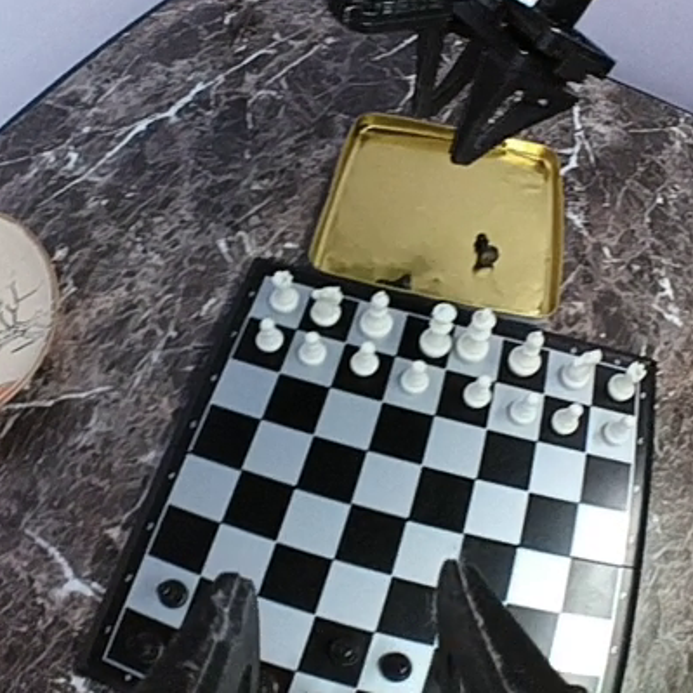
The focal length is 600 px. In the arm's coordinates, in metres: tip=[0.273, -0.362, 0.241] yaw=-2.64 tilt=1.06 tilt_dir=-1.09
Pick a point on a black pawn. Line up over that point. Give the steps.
Black pawn: pixel (393, 662)
Where the gripper would land: (329, 638)
Error right in the image ≈ 0.032 m
Error up in the image ≈ -0.013 m
Image right, in the arm's axes = (cos(yaw), sin(yaw)) = (cos(-2.64), sin(-2.64)) = (-0.877, -0.481)
Image up, in the arm's axes = (-sin(yaw), cos(yaw)) = (0.481, -0.877)
Move = error right × image right + error up × image up = 0.032 × (-0.877, -0.481) + (-0.013) × (0.481, -0.877) = (-0.034, -0.004) m
Goal = tip + move = (0.273, -0.362) + (-0.034, -0.004) = (0.239, -0.366) m
Length of the move = √((-0.034)² + (-0.004)²) = 0.034 m
Already lined up (within 0.02 m)? 0.034 ≥ 0.02, so no
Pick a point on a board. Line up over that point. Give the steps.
Board: pixel (332, 485)
Where the gripper would land: (329, 638)
Error right in the image ≈ 0.002 m
Error up in the image ≈ 0.085 m
Image right, in the arm's axes = (cos(yaw), sin(yaw)) = (cos(-2.64), sin(-2.64)) = (-0.877, -0.481)
Image up, in the arm's axes = (-sin(yaw), cos(yaw)) = (0.481, -0.877)
Move = error right × image right + error up × image up = 0.002 × (-0.877, -0.481) + 0.085 × (0.481, -0.877) = (0.039, -0.076) m
Goal = tip + move = (0.273, -0.362) + (0.039, -0.076) = (0.312, -0.438) m
Length of the move = √(0.039² + (-0.076)²) = 0.085 m
Already lined up (within 0.02 m)? 0.085 ≥ 0.02, so no
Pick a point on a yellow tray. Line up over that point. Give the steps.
Yellow tray: pixel (405, 214)
Where the gripper would land: (329, 638)
Error right in the image ≈ 0.057 m
Error up in the image ≈ 0.291 m
Image right, in the arm's axes = (cos(yaw), sin(yaw)) = (cos(-2.64), sin(-2.64)) = (-0.877, -0.481)
Image up, in the arm's axes = (-sin(yaw), cos(yaw)) = (0.481, -0.877)
Move = error right × image right + error up × image up = 0.057 × (-0.877, -0.481) + 0.291 × (0.481, -0.877) = (0.090, -0.283) m
Goal = tip + move = (0.273, -0.362) + (0.090, -0.283) = (0.363, -0.645) m
Length of the move = √(0.090² + (-0.283)²) = 0.297 m
Already lined up (within 0.02 m)? 0.297 ≥ 0.02, so no
